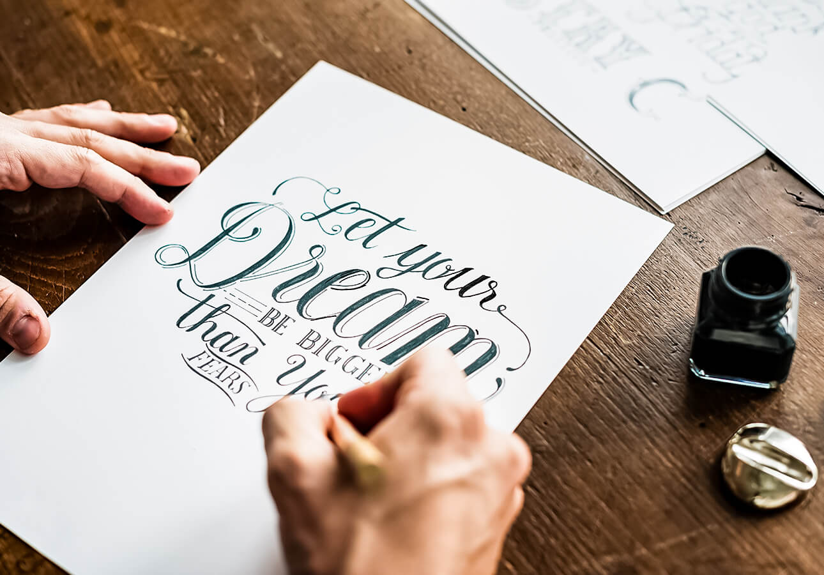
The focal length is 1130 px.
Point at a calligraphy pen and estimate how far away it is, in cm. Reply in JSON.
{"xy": [359, 454], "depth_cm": 44.3}
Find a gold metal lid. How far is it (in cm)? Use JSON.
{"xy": [767, 466], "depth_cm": 51.2}
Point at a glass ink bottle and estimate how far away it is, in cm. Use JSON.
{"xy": [746, 319], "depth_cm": 50.4}
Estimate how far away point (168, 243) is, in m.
0.618
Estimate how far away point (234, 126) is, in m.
0.673
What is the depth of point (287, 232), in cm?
61.7
